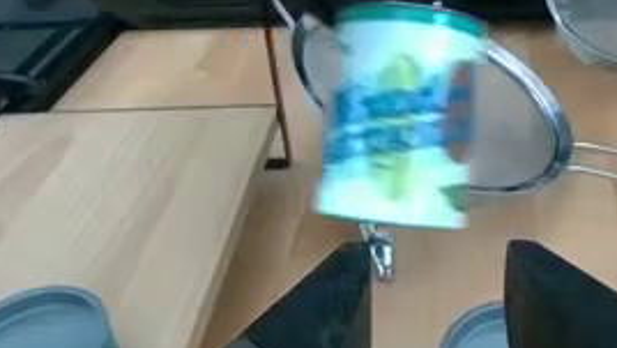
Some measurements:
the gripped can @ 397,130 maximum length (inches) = 3
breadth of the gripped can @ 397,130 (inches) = 2
